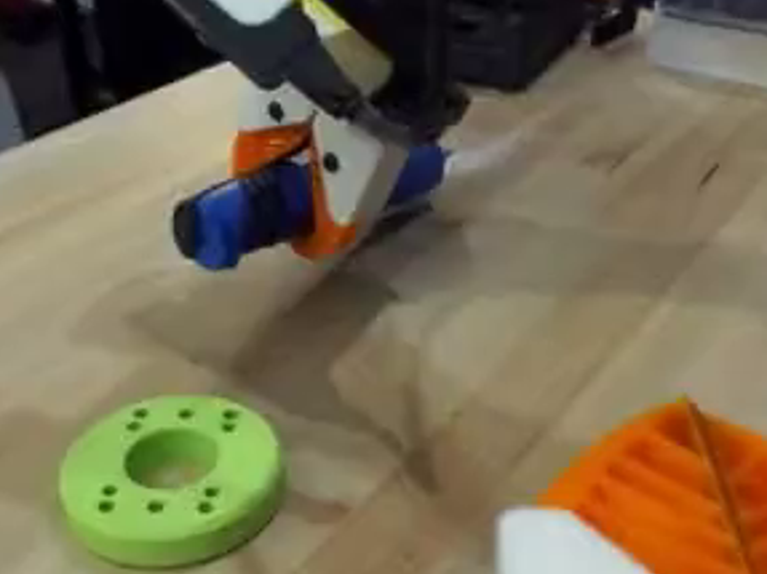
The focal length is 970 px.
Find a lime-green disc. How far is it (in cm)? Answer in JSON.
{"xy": [175, 468], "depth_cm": 41.5}
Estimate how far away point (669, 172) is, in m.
0.684
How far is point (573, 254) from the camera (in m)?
0.586
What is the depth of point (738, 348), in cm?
51.2
